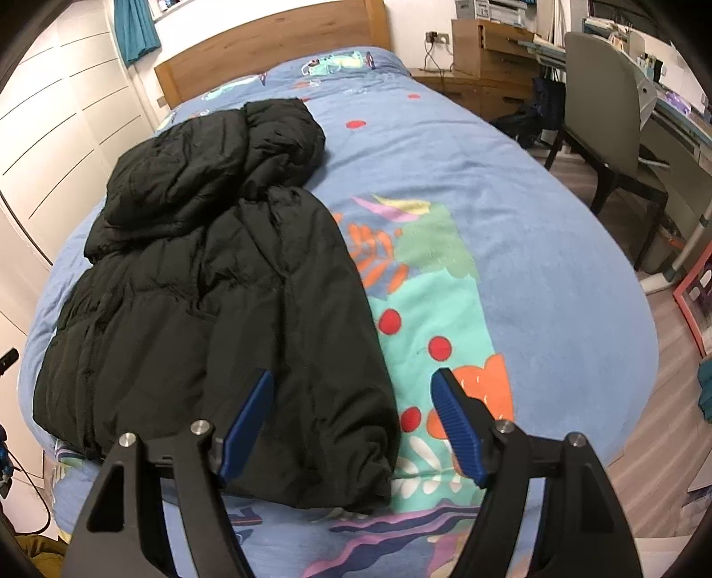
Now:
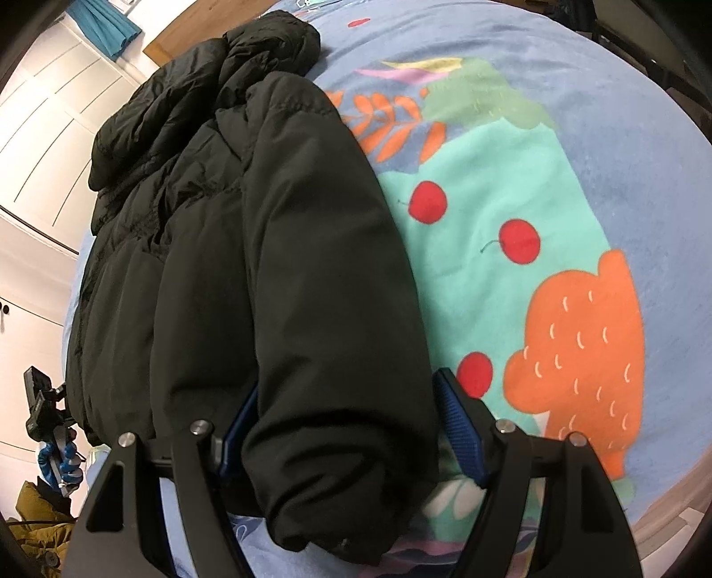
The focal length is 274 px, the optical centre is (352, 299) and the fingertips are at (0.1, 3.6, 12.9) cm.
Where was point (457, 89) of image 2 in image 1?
[421, 235]
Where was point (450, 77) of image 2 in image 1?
[419, 222]
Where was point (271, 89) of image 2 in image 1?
[313, 217]
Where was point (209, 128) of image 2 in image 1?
[235, 216]
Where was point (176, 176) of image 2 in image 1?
[211, 256]
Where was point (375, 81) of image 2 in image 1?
[366, 213]
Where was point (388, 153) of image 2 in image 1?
[370, 282]
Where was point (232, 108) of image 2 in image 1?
[255, 204]
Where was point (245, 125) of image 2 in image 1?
[274, 230]
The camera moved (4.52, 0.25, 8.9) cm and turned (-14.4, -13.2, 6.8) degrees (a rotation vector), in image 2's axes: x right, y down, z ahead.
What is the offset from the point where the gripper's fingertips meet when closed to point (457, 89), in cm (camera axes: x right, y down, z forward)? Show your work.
Match in image 1: (421, 235)
Lens distortion: too large to triangulate
Depth by eye ≈ 13.5 cm
Right of the camera ≈ 7.2 cm
Down from the camera ≈ -14.3 cm
From the fingertips = (right, down, depth) - fingertips = (7.2, -14.3, 13.5) - (0.1, 3.6, 12.9) = (7.1, -17.9, 0.6) cm
If I closed now, would that point be between the fingertips? no
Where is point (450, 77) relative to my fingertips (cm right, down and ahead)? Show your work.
Match in image 1: (419, 222)
Lens distortion: too large to triangulate
Depth by eye ≈ 14.1 cm
Right of the camera ≈ 7.2 cm
Down from the camera ≈ -16.3 cm
From the fingertips = (right, down, depth) - fingertips = (7.2, -16.3, 14.1) - (0.1, 3.6, 12.9) = (7.1, -19.9, 1.2) cm
If I closed now, would that point be between the fingertips? no
